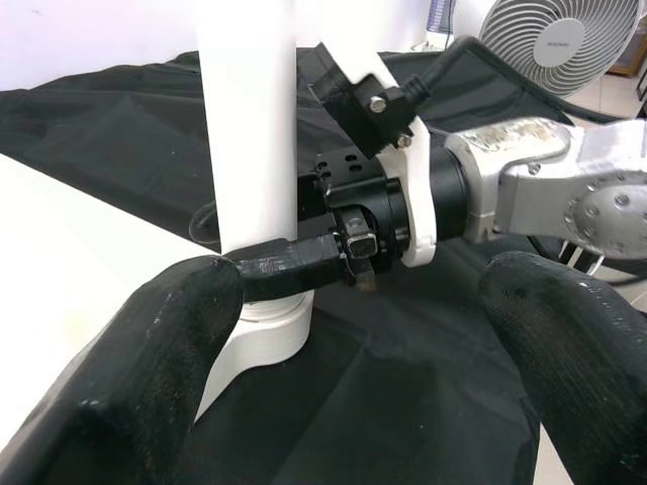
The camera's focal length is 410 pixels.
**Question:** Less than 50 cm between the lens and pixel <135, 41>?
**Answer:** No.

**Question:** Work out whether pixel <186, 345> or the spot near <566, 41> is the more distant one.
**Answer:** The spot near <566, 41>.

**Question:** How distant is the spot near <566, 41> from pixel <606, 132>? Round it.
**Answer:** Approximately 45 cm.

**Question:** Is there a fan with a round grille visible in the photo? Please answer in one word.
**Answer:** Yes

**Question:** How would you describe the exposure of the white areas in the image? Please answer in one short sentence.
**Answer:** The white areas are very bright and partly overexposed.

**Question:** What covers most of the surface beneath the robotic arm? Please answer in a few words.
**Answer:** A black, wrinkled sheet

